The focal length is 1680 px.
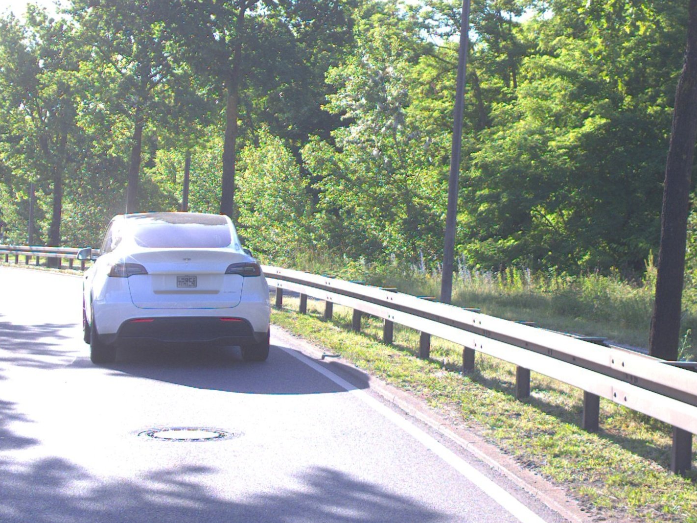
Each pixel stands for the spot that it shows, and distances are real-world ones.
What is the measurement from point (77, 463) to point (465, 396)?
174 inches

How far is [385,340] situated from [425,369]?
3716 millimetres

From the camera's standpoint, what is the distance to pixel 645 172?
135ft

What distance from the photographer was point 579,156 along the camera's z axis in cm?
4072

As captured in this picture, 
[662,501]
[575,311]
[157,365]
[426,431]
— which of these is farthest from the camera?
[575,311]

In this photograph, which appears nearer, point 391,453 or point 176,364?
point 391,453

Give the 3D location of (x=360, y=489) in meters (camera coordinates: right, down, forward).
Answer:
(0.07, 1.31, 9.68)

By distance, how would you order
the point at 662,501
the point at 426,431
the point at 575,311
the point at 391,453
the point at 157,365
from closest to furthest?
the point at 662,501, the point at 391,453, the point at 426,431, the point at 157,365, the point at 575,311

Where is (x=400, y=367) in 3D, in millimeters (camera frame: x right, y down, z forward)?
(513, 1034, 16486)

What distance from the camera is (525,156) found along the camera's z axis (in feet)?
137

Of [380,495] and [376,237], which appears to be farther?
[376,237]

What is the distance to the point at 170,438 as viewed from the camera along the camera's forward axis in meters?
11.9

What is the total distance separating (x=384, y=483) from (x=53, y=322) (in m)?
15.2

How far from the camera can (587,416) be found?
501 inches

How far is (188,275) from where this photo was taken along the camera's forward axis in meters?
16.8

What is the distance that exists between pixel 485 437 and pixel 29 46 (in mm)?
48419

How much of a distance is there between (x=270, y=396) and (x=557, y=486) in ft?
17.9

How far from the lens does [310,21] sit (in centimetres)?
3554

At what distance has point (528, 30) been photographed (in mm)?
54078

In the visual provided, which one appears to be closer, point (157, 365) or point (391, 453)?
point (391, 453)

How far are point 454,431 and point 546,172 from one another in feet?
98.0

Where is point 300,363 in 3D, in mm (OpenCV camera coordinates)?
(-515, 1078, 17876)

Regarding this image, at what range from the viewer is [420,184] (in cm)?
4968
